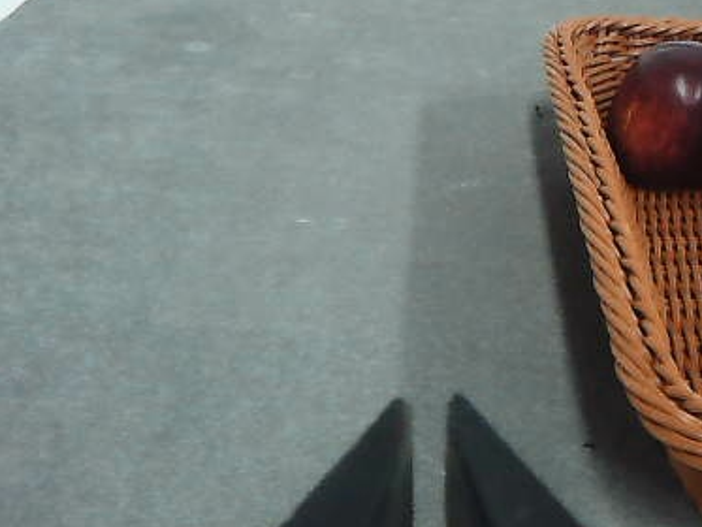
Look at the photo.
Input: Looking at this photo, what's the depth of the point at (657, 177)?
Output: Maybe 371 mm.
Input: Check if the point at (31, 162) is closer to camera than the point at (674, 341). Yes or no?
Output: no
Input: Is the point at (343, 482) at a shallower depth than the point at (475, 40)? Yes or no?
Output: yes
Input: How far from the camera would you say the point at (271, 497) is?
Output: The camera is 260 mm from the point at (271, 497).
